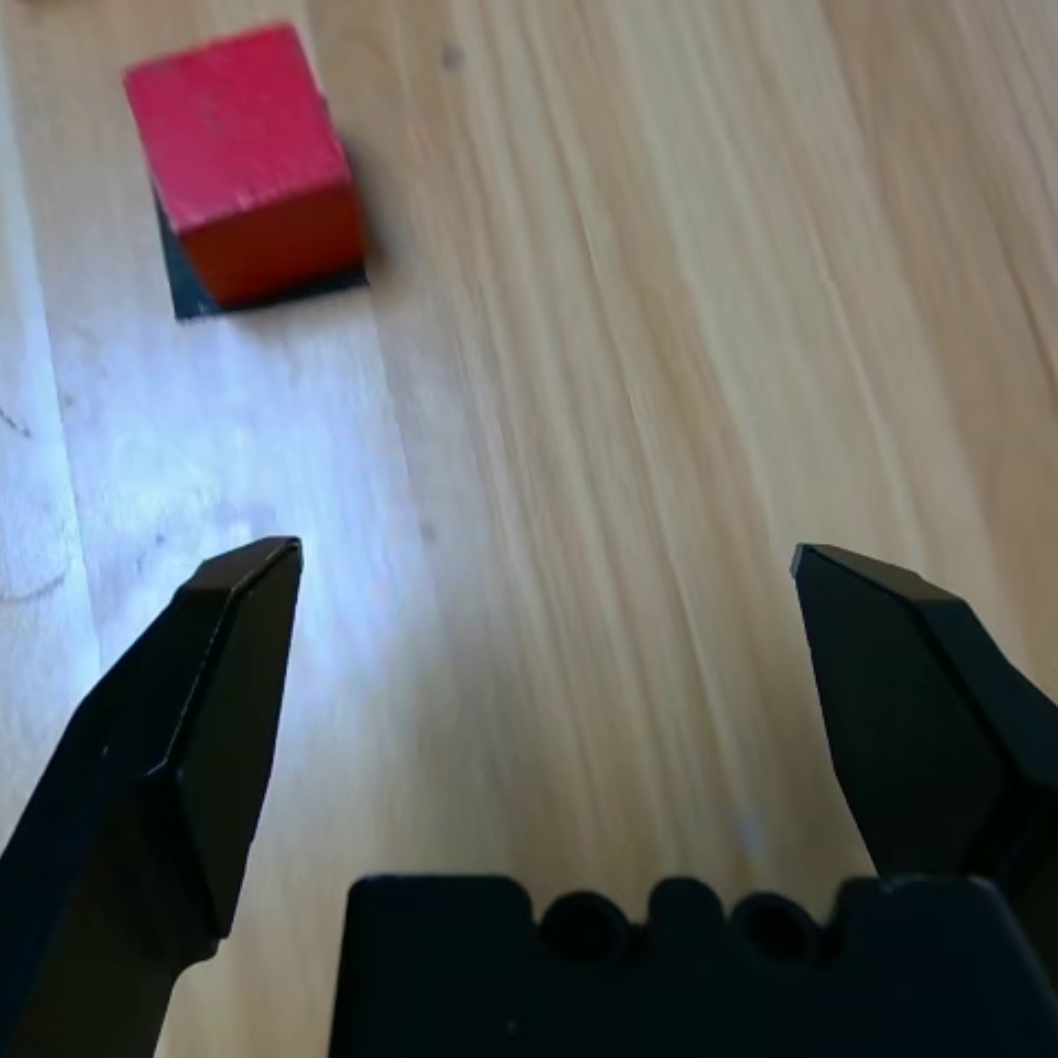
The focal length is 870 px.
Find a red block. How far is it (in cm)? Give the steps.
Pixel: (243, 155)
Edge pixels: (159, 193), (336, 137)
Size in the image = sqrt((336 - 159)^2 + (193 - 137)^2) = 186 px
True size ≈ 3.9 cm
Distance from the camera = focal length * true size / size in the image = 870 * 3.9 / 186 = 18.2 cm
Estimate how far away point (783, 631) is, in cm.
20.9
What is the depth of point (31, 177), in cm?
22.1
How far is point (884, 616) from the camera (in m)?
0.103
